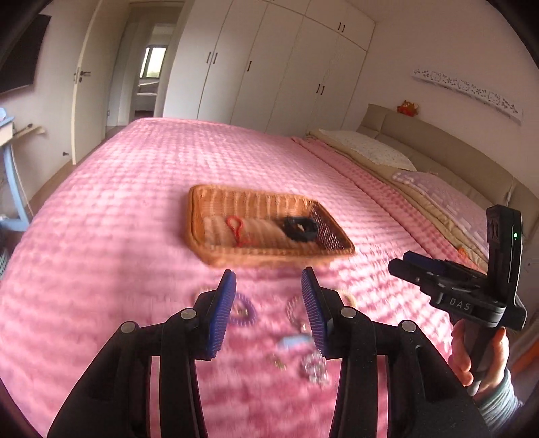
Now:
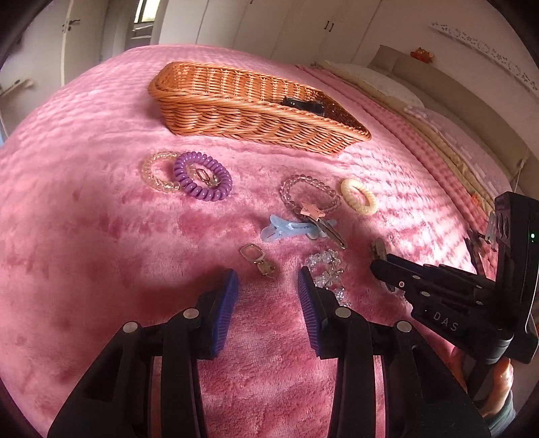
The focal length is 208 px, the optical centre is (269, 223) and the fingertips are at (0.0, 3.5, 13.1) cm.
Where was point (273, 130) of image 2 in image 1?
[280, 261]
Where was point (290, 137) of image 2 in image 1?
[293, 262]
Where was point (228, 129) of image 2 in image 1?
[248, 263]
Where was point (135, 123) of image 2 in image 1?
[173, 251]
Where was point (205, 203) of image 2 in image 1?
[242, 329]
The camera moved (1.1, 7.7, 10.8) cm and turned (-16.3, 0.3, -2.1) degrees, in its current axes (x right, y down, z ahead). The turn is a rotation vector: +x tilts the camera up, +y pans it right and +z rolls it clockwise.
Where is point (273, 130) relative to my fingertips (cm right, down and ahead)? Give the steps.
Same point in image 1: (280, 261)
Lens distortion: too large to triangulate
Depth by eye ≈ 22.8 cm
Right of the camera ≈ 0.5 cm
Down from the camera ≈ -11.0 cm
Offset = (right, down, depth) - fingertips = (0.5, -11.0, 22.8) - (0.0, 3.5, 13.1) = (0.5, -14.5, 9.7) cm
Between the fingers? no
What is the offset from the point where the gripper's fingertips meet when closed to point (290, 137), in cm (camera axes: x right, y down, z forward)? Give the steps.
Same point in image 1: (293, 262)
Lens distortion: too large to triangulate
Depth by eye ≈ 24.5 cm
Right of the camera ≈ 2.7 cm
Down from the camera ≈ -10.8 cm
Offset = (right, down, depth) - fingertips = (2.7, -10.8, 24.5) - (0.0, 3.5, 13.1) = (2.7, -14.3, 11.4) cm
Between the fingers? no
